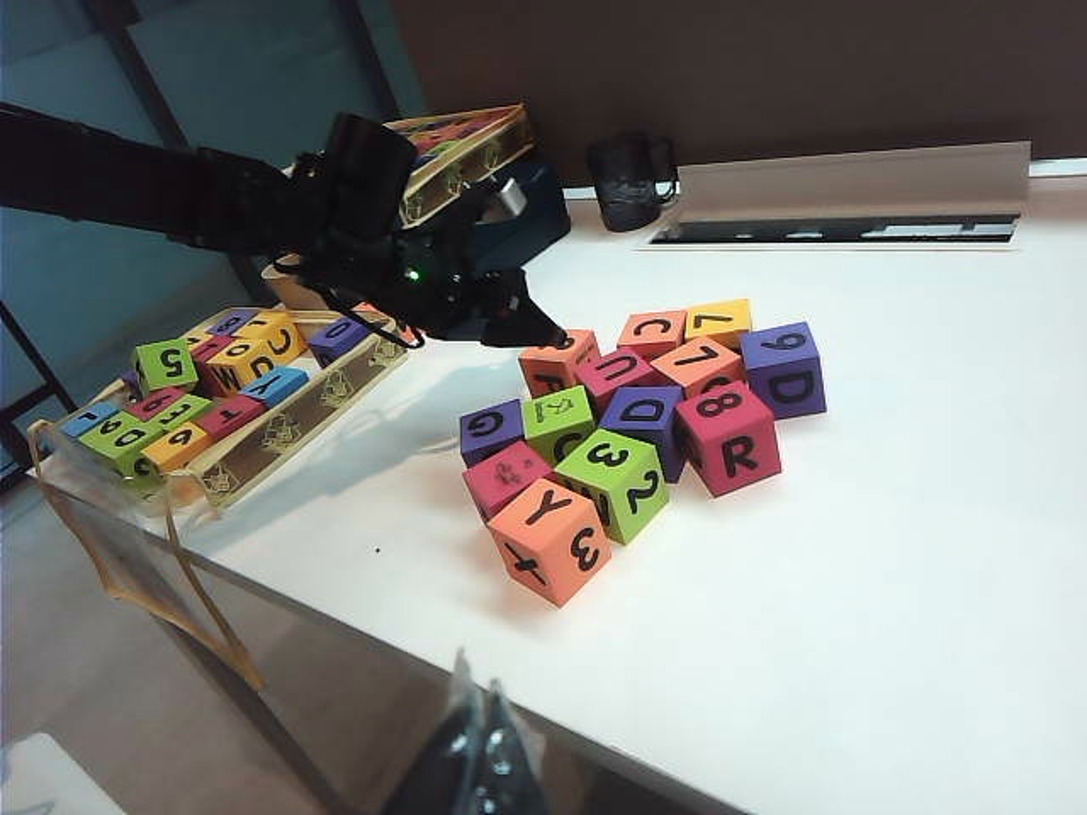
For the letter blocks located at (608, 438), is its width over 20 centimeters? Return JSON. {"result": false}
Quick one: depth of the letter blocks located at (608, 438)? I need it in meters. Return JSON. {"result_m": 0.528}
